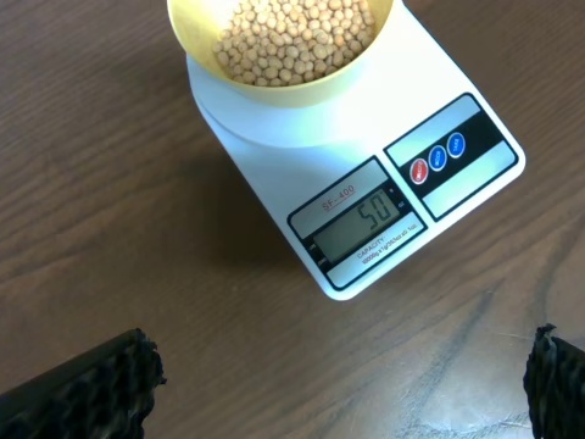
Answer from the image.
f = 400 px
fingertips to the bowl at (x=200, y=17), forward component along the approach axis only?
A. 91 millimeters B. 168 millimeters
B

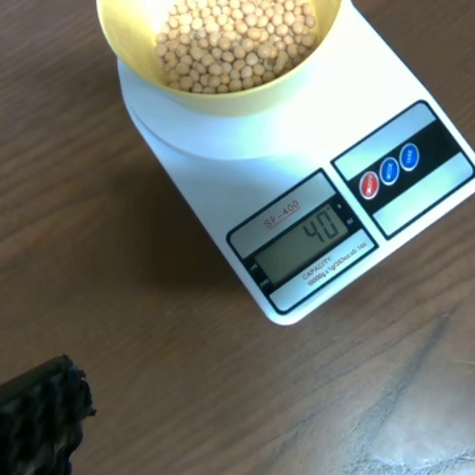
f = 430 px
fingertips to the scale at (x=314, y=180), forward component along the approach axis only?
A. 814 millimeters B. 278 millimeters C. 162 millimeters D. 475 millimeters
C

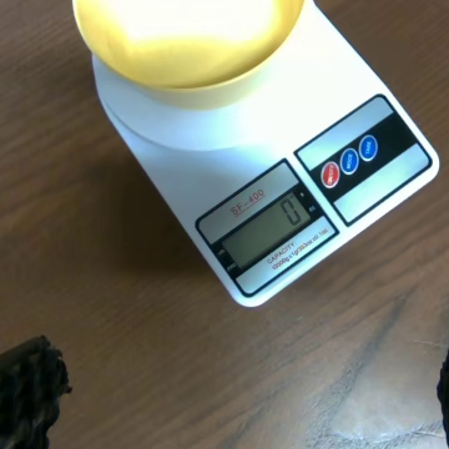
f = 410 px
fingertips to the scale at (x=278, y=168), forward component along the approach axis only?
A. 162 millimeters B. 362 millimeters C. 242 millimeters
A

